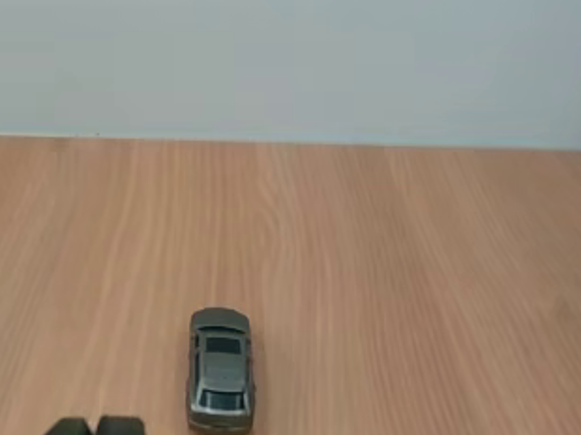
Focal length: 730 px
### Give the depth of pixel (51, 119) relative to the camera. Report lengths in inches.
18.3 inches

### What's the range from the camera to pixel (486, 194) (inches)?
17.5 inches

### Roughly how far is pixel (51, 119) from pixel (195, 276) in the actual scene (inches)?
7.2 inches

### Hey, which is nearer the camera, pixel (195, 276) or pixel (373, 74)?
pixel (195, 276)

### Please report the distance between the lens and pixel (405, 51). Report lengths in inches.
18.2 inches

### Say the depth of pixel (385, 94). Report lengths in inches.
18.7 inches

